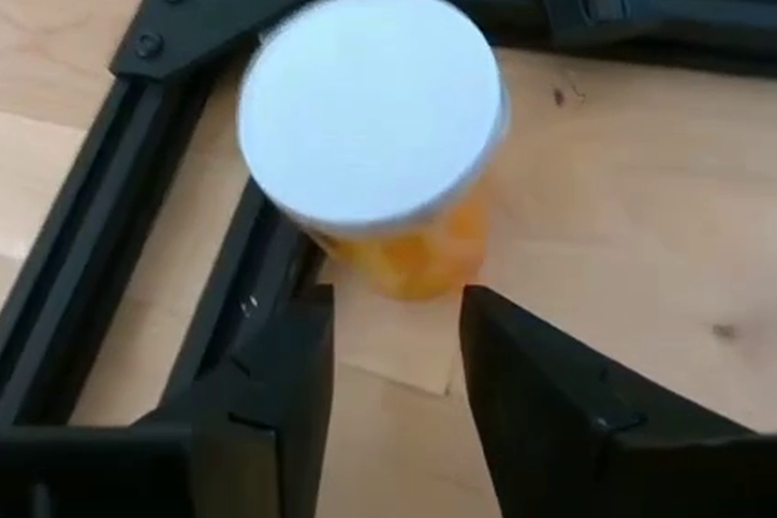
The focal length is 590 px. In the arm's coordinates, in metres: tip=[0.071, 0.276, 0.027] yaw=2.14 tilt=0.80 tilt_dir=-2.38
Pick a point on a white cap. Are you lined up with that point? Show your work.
White cap: at (371, 123)
Where the gripper would land if lowered vertically: (417, 364)
Offset right in the image ≈ -0.001 m
Offset up in the image ≈ 0.027 m
Image right, in the arm's axes = (cos(yaw), sin(yaw)) = (cos(2.14), sin(2.14)) = (-0.539, 0.842)
Image up, in the arm's axes = (-sin(yaw), cos(yaw)) = (-0.842, -0.539)
Move = offset right · image right + offset up · image up = -0.001 · (-0.539, 0.842) + 0.027 · (-0.842, -0.539) = (-0.022, -0.015) m
New position = tip + move = (0.071, 0.276) + (-0.022, -0.015) = (0.049, 0.261) m
Length of the move = √((-0.022)² + (-0.015)²) = 0.027 m
Lined up (within 0.02 m)? 0.027 ≥ 0.02, so no
